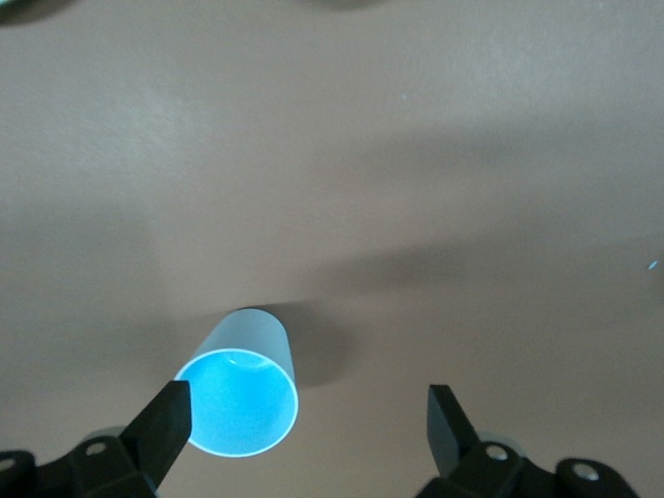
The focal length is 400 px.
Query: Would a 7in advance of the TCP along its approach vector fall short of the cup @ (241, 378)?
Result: no
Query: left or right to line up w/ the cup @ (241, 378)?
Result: left
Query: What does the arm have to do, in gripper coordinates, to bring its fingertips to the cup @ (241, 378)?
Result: left by 2.5in, then down by 1.9in, then forward by 5.6in
